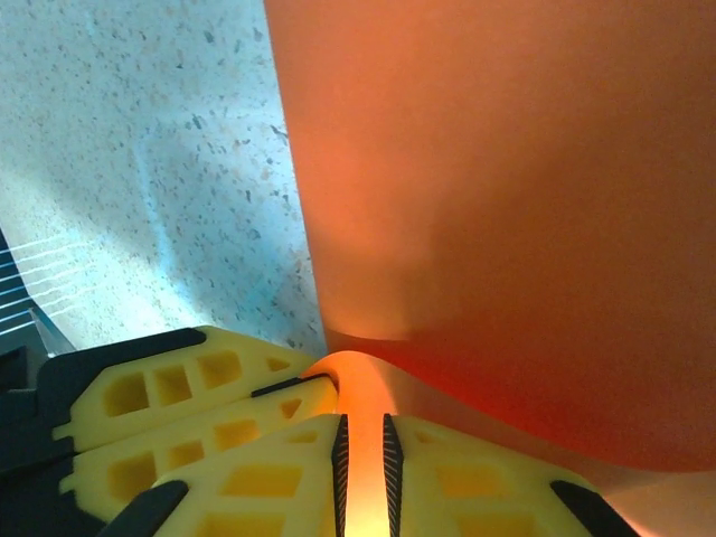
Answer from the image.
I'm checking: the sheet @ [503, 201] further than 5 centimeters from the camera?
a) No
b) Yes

b

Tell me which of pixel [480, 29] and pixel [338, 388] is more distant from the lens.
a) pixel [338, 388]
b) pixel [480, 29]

a

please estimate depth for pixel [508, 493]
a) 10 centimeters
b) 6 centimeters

b

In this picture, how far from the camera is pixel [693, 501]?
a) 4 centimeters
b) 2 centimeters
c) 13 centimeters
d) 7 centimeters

d

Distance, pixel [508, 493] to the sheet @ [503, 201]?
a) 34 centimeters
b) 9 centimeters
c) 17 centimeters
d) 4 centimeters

d

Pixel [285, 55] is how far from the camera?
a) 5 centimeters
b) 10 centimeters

b

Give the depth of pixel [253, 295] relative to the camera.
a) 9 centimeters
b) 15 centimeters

b

